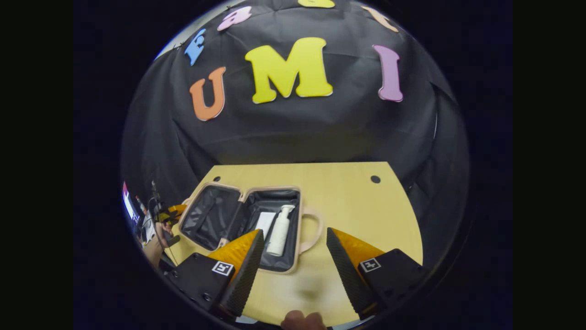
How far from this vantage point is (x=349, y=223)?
1.410 ft

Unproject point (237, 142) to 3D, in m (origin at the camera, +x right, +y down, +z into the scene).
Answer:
(-0.321, -0.166, 0.761)

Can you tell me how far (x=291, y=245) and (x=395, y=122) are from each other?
0.722m

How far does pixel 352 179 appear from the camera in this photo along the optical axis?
2.035ft

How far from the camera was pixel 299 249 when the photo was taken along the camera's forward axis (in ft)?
1.091

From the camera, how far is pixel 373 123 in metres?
0.561

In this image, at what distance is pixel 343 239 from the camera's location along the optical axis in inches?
4.53

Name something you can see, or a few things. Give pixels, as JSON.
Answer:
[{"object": "suitcase", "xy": [202, 217]}]

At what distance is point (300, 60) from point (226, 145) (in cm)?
66.4

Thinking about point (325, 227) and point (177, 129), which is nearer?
point (325, 227)

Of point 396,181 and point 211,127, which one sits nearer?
point 396,181

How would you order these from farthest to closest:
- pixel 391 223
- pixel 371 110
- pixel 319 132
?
pixel 319 132, pixel 371 110, pixel 391 223

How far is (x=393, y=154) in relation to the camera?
0.644 metres

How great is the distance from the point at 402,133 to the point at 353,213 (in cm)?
51.6

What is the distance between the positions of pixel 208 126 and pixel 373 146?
36.95 inches

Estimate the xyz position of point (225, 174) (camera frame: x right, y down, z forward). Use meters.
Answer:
(-0.398, 0.043, 0.769)

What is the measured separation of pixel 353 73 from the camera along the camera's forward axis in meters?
0.428

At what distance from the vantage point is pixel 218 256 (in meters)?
0.083
